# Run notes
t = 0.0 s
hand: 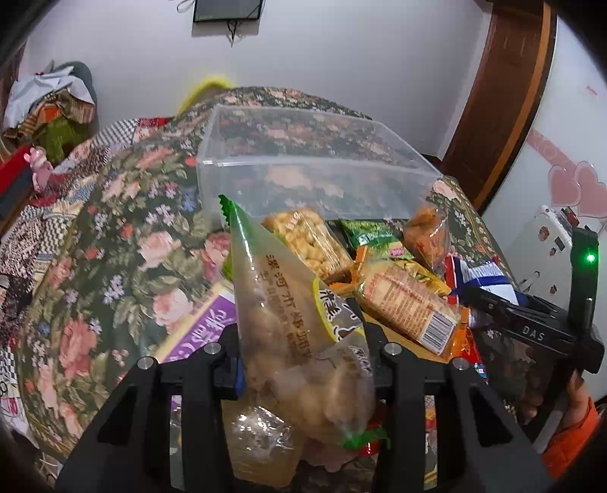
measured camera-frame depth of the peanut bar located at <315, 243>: 18.7 cm
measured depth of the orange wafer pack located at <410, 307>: 13.7 cm
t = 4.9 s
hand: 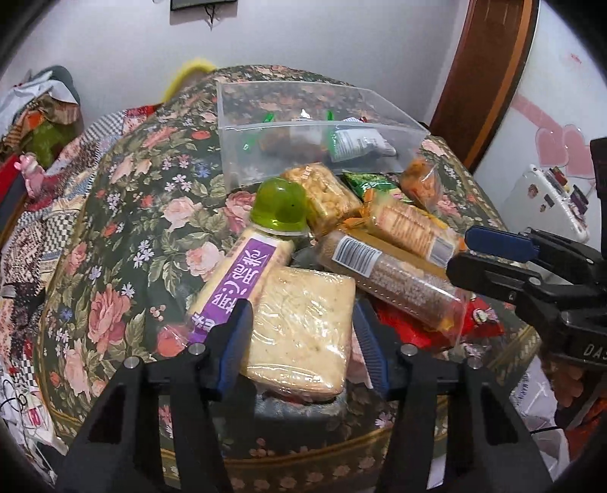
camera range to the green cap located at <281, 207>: 18.2 cm
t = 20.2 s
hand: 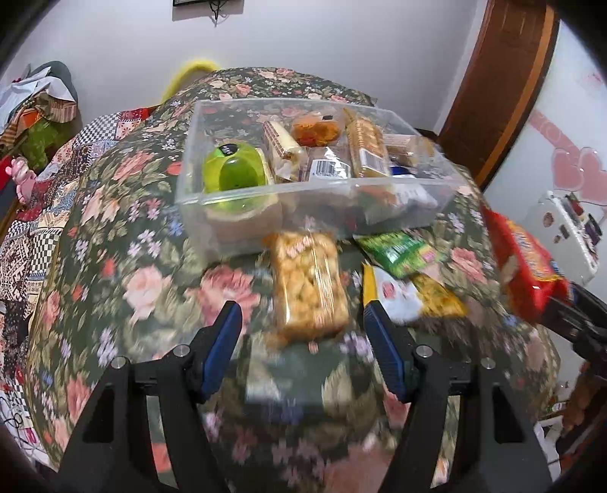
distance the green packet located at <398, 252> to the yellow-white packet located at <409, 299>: 4.3 cm
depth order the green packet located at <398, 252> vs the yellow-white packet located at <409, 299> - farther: the green packet
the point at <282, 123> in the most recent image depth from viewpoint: 24.1 cm
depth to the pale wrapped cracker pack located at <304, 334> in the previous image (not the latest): 11.6 cm
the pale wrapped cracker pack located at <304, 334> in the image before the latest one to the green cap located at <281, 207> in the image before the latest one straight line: 10.2 cm
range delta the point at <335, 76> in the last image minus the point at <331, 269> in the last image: 116.0 cm
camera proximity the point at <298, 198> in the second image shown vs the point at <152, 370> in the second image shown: the point at <152, 370> in the second image shown
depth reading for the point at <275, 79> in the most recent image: 55.6 cm
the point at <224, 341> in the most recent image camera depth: 8.9 cm
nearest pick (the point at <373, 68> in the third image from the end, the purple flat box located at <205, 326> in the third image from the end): the purple flat box located at <205, 326> in the third image from the end
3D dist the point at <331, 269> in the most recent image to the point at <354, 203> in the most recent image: 5.3 cm
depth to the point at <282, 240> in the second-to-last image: 18.2 cm
